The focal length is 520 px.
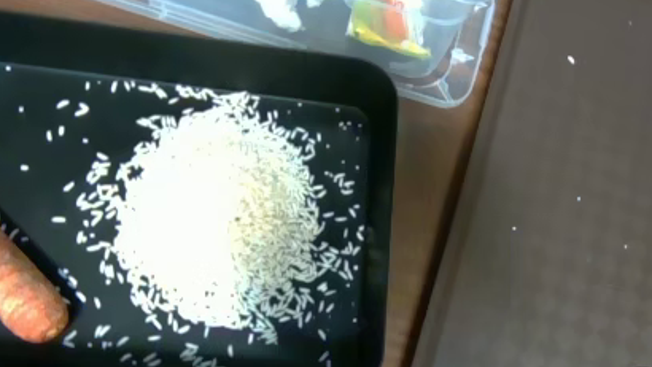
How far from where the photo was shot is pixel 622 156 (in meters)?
0.331

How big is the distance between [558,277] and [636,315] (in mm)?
54

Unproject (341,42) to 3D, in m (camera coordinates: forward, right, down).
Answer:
(0.325, 0.010, -0.087)

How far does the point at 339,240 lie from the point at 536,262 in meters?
0.122

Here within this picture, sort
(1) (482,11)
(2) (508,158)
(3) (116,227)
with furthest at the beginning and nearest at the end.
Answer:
(1) (482,11)
(2) (508,158)
(3) (116,227)

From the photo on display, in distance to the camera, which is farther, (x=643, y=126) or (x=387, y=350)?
(x=643, y=126)

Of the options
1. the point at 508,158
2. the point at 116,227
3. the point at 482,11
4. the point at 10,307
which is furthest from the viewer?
the point at 482,11

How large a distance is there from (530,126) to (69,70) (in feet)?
0.953

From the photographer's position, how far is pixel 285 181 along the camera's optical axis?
31.1cm

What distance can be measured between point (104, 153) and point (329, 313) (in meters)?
0.160

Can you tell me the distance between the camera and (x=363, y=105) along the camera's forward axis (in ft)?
1.068

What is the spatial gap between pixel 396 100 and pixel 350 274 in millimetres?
102

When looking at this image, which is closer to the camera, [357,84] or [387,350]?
[387,350]

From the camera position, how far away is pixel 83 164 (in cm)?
31.0

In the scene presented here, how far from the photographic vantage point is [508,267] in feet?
0.990

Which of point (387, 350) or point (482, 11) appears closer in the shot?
point (387, 350)

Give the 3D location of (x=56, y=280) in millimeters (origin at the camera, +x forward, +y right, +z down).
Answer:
(287, -144, 52)

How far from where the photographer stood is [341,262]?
0.298 meters

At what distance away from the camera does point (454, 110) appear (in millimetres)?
338

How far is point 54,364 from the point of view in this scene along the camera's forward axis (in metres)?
0.273

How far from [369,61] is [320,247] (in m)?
0.110

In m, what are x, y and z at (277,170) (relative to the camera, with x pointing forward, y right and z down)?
(0.313, -0.028, -0.007)

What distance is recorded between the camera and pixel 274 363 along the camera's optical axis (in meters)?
0.278
